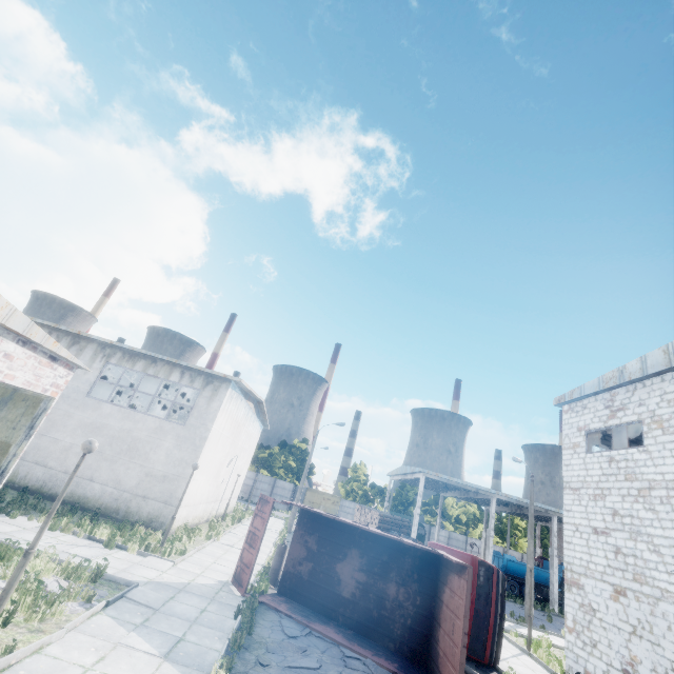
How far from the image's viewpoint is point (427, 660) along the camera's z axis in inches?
387

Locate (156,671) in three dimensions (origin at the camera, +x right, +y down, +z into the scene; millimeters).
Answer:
(-3425, 6341, 6391)

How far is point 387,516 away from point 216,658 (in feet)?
92.3

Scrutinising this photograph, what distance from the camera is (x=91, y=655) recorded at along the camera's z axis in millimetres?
6281

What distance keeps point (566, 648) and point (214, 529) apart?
58.2 ft

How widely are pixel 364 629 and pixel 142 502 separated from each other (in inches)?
463

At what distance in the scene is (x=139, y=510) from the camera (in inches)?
637

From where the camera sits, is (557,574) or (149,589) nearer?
(149,589)

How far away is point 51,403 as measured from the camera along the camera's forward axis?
5.08 m

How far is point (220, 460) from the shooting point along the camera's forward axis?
21609 mm

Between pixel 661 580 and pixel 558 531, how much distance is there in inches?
1505

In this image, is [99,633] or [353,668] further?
[353,668]

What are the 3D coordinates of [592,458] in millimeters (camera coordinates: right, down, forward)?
(11154, 5313, 14719)

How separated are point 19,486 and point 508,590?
38455mm

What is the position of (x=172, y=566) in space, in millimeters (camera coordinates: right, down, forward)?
(-6014, 8358, 12297)

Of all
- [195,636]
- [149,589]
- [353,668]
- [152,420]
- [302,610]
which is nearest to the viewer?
[195,636]

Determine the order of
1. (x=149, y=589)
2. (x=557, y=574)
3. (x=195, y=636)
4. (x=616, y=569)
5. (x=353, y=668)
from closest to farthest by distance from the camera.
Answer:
(x=195, y=636) → (x=353, y=668) → (x=149, y=589) → (x=616, y=569) → (x=557, y=574)

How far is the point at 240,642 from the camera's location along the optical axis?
315 inches

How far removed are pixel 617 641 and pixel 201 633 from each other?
44.9ft

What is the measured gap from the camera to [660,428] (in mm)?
12148

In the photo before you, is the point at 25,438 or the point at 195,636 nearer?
the point at 25,438

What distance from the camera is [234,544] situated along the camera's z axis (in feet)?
59.7

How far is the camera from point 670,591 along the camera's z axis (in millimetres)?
10414
